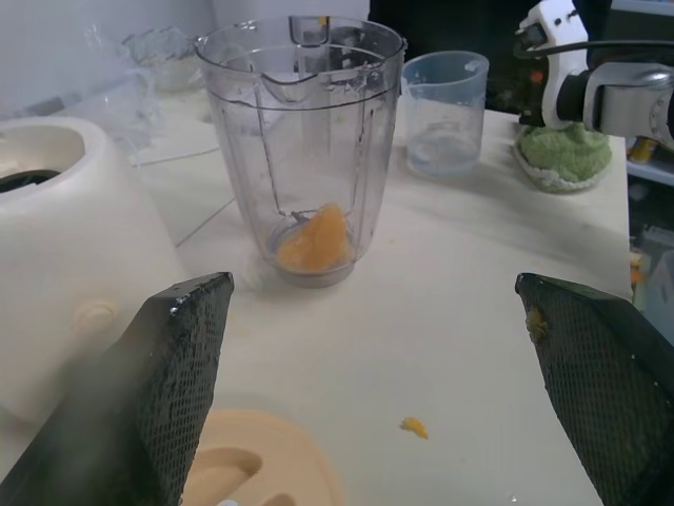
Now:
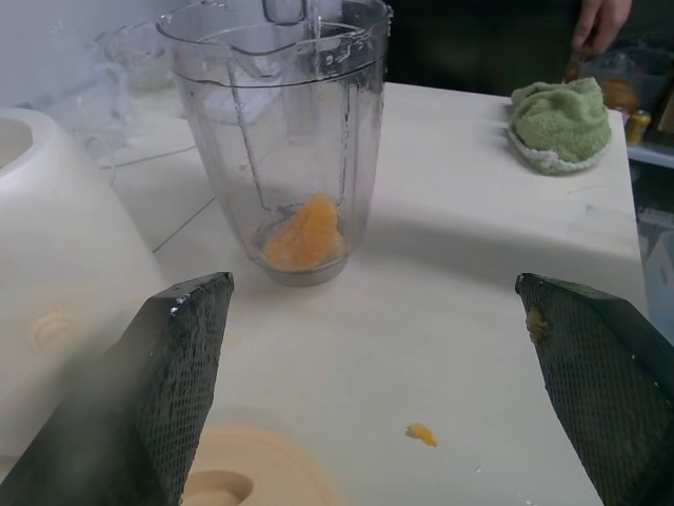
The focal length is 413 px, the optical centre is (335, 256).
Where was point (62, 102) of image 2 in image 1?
[93, 102]
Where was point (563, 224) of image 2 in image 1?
[560, 240]
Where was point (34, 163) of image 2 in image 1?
[87, 170]
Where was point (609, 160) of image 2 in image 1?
[608, 181]
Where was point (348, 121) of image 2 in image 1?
[361, 142]
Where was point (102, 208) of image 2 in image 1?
[139, 209]
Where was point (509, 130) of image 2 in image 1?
[514, 147]
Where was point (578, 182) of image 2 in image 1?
[577, 202]
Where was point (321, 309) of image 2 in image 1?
[328, 309]
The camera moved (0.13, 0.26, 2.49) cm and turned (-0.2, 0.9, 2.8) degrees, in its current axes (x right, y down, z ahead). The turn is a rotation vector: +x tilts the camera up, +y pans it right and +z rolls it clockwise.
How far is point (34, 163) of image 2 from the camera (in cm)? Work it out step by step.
Match in image 1: (87, 170)
Lens distortion: too large to triangulate
Depth ≈ 17.0 cm
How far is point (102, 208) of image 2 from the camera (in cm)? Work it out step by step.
Match in image 1: (139, 209)
Lens distortion: small
Corrected for the turn = (139, 209) rotated by (0.2, -0.9, -2.8) degrees = (129, 217)
Parallax in x = 129 - 102 = 27 px
Pixels from centre = 129 - 335 = -206 px
Depth = (focal length · move right - pixels from centre · move ahead) / parallax = (413 · 0.13 - (-206) · 2.49) / 27 = (53.69 - (-512.94)) / 27 = 566.63 / 27 = 21.0 cm
